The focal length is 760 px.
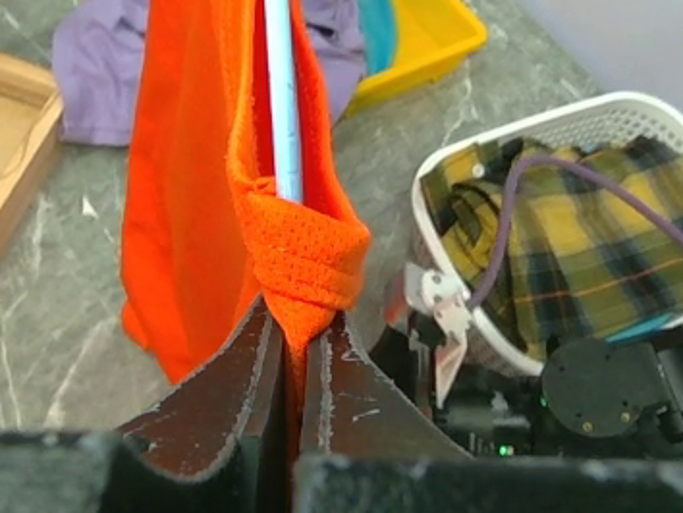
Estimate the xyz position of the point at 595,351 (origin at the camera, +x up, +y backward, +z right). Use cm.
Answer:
(-5.4, -43.6, 14.5)

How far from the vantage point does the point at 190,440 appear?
0.256 ft

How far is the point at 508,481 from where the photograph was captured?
34 millimetres

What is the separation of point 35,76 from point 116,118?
8.1cm

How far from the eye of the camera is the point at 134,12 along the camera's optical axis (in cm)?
70.8

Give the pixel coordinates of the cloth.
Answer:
[230, 80]

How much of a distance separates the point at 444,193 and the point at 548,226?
100 mm

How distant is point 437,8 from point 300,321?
805 mm

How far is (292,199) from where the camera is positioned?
12.8 cm

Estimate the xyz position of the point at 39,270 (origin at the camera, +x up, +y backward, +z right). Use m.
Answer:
(-0.012, -0.652, -0.261)

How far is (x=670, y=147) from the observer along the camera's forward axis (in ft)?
2.597

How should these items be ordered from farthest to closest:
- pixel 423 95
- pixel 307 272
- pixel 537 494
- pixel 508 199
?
pixel 423 95
pixel 508 199
pixel 307 272
pixel 537 494

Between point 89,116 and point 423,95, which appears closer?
point 89,116

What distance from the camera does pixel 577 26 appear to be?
3.053ft

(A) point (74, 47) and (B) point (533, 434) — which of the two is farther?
(A) point (74, 47)

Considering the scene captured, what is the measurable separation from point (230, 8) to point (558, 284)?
1.828 feet

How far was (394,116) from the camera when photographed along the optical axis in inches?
32.33

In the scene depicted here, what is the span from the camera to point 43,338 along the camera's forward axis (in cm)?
62.8
